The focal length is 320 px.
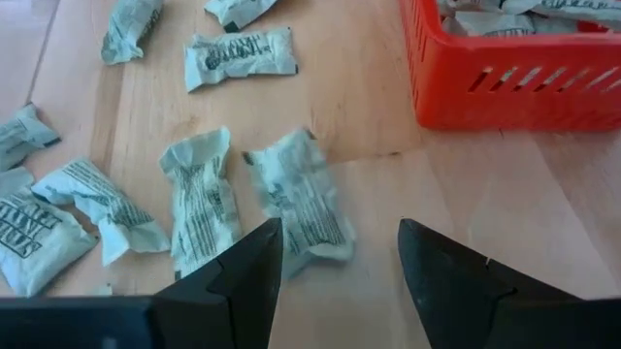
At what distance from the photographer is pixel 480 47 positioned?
78 millimetres

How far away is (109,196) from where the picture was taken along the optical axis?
11.3cm

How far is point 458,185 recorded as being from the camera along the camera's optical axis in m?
0.122

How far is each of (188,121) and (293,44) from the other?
6.6 cm

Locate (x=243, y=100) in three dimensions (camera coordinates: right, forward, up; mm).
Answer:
(-32, 145, 35)

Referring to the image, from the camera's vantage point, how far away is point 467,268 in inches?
2.71

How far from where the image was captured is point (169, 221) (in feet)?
0.388

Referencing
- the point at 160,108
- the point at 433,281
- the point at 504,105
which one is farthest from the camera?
the point at 160,108

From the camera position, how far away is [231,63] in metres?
0.149

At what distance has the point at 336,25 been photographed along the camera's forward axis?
0.166 m

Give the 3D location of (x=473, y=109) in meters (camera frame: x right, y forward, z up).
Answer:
(0.058, 0.113, 0.025)

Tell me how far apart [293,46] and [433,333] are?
0.139 m

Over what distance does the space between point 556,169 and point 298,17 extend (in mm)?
141

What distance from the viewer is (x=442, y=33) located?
0.081 meters

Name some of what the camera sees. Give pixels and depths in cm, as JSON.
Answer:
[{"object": "basket", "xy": [505, 82], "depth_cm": 9.5}]

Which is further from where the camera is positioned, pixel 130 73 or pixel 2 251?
pixel 130 73

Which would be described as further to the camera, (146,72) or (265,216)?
(146,72)

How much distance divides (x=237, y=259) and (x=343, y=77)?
10.6 cm
